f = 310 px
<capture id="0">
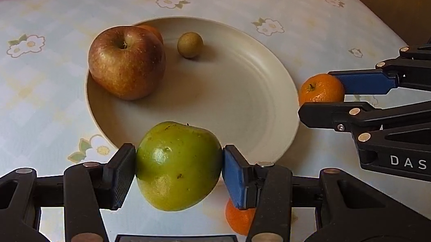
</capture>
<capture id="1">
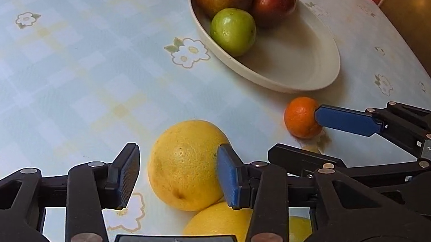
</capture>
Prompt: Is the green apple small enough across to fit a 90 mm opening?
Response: yes

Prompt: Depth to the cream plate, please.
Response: Looks like 337 mm.

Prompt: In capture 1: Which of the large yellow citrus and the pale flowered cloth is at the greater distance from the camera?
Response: The farther one is the pale flowered cloth.

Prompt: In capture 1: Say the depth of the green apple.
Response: I'd say 280 mm.

